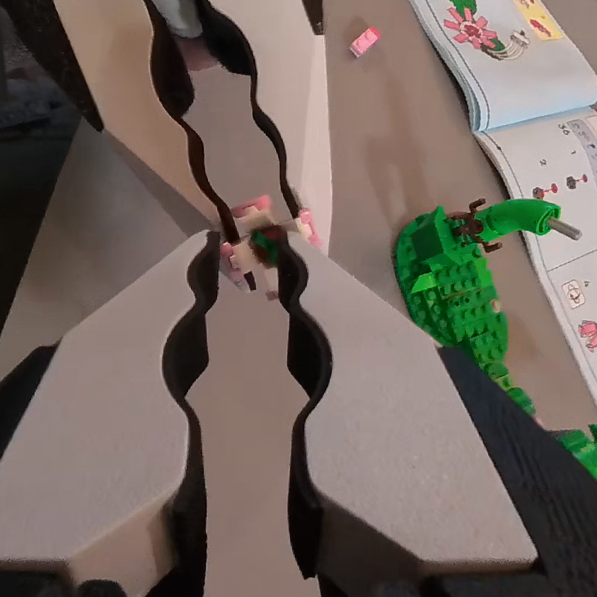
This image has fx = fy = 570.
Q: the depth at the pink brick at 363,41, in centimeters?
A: Close to 33.6 centimeters.
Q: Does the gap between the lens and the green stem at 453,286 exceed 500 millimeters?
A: no
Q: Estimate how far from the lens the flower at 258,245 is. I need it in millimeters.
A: That's 153 millimeters.
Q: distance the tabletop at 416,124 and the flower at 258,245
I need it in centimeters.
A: It comes to 23.4 centimeters.
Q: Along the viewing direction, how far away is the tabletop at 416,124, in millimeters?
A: Around 352 millimeters.
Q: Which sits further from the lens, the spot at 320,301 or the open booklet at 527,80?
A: The more distant is the open booklet at 527,80.
